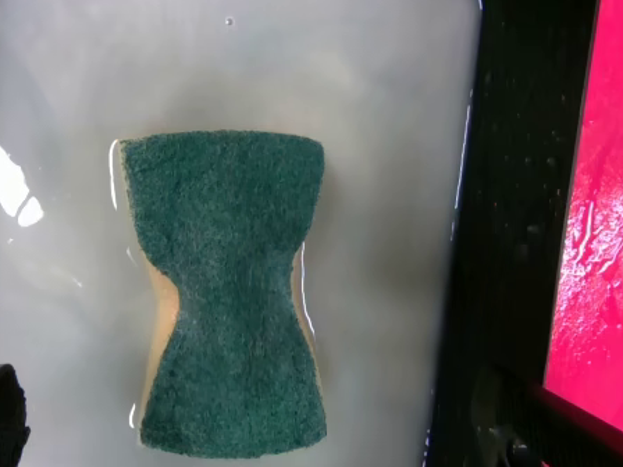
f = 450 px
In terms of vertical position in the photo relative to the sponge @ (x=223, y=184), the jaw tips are further down.
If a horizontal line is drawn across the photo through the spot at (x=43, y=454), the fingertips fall above it.
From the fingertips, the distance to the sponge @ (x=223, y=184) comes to 2 in.
